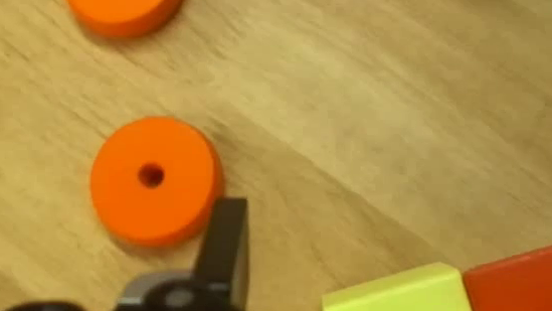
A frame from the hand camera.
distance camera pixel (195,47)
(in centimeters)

22.7 centimeters

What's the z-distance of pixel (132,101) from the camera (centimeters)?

22.5 centimeters

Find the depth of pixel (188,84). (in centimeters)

22.5 centimeters

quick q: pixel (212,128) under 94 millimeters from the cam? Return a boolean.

false

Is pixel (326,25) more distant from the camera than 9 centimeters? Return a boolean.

true

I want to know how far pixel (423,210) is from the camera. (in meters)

0.207 meters

